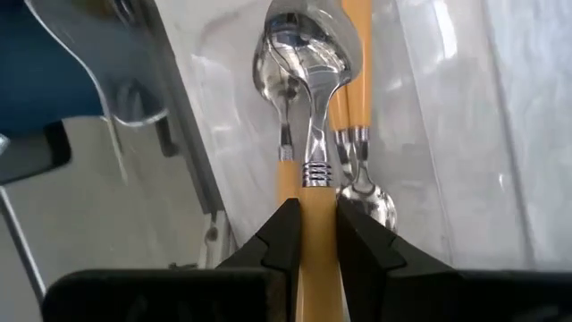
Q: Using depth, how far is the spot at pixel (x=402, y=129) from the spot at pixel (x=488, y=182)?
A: ~63mm.
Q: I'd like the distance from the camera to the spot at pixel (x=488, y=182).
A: ~183mm.
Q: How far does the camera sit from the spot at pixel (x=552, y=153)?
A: ~172mm.
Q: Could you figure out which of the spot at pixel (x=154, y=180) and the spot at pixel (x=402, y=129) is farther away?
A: The spot at pixel (x=154, y=180).
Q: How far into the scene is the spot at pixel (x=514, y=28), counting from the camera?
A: ~169mm.
